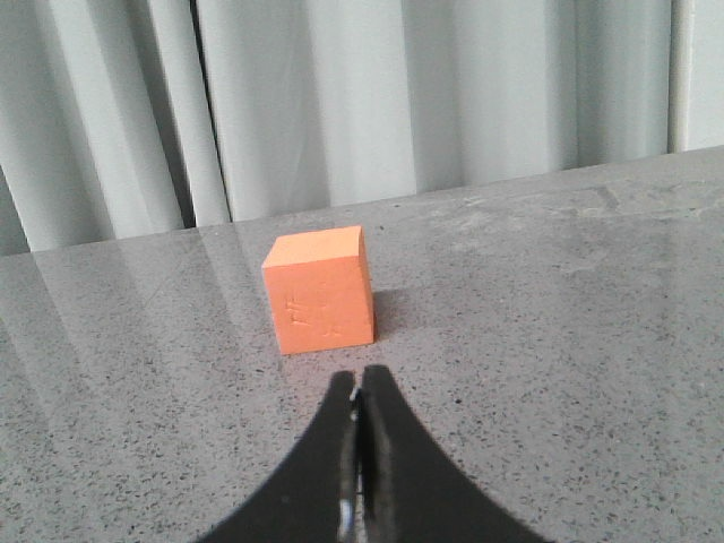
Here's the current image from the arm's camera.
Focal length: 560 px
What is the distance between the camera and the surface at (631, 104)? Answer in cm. 64
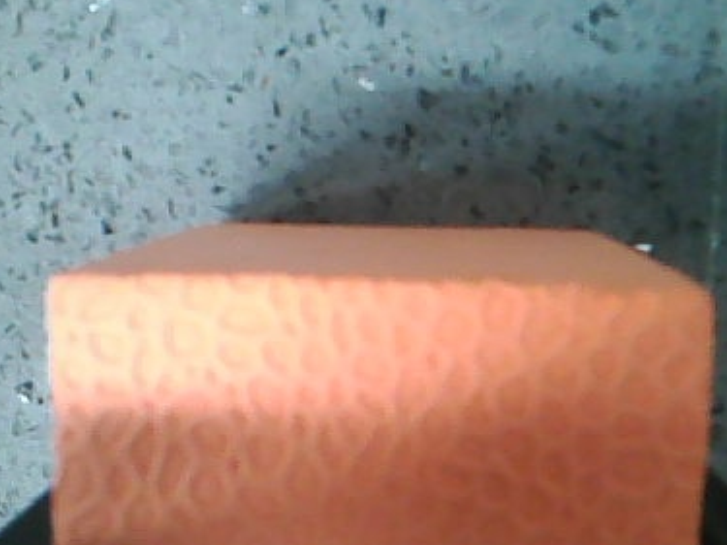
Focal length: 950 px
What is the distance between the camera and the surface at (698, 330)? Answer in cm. 8
